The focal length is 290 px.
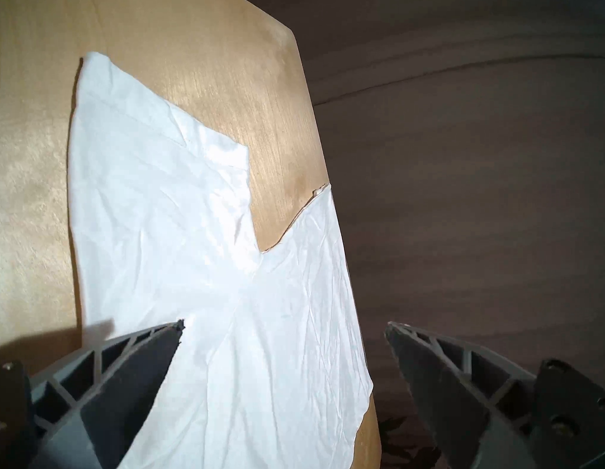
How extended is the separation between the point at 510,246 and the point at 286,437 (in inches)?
42.62

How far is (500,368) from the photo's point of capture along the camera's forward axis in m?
0.066

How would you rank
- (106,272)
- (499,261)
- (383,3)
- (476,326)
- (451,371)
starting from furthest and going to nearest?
1. (476,326)
2. (499,261)
3. (383,3)
4. (106,272)
5. (451,371)

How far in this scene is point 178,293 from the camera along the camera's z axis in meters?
0.180

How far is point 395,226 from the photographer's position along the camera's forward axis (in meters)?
1.111

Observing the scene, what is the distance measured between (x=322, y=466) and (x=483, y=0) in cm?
126.7

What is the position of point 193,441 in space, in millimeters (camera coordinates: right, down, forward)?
(-70, 134, 165)

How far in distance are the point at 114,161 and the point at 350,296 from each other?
53.4 cm

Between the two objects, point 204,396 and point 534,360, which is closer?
point 204,396

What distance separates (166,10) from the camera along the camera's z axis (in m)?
0.198

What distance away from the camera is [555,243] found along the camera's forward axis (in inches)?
37.50

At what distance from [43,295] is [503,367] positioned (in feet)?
0.555

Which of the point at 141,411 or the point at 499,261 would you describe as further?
the point at 499,261

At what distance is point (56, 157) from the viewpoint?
0.119m

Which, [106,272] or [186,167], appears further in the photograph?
[186,167]

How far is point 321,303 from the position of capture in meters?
0.440

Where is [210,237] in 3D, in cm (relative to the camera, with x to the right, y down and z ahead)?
(-7.1, 0.1, 21.7)

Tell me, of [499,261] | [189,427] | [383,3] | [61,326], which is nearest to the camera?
[61,326]

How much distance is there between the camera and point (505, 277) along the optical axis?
1.049 metres

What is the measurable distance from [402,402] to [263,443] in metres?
1.477

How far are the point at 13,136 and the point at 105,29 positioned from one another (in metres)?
0.094

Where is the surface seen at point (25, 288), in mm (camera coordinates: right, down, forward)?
(-116, 22, 99)

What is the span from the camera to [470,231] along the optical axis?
40.67 inches
